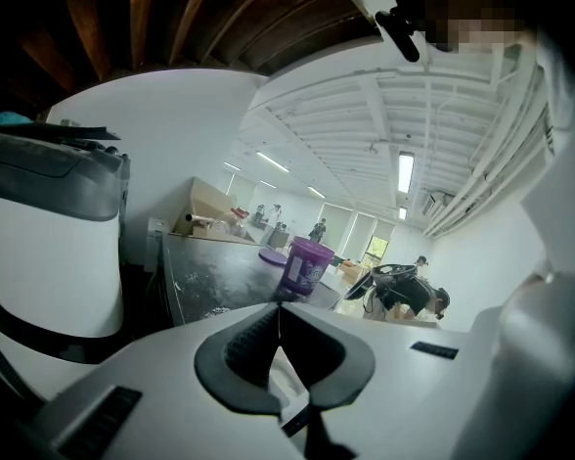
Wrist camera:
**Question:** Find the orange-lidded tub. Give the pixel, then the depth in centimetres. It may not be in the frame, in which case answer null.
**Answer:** null

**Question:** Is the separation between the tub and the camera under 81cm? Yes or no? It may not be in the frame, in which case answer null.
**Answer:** yes

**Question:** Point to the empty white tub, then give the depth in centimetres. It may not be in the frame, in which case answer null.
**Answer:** null

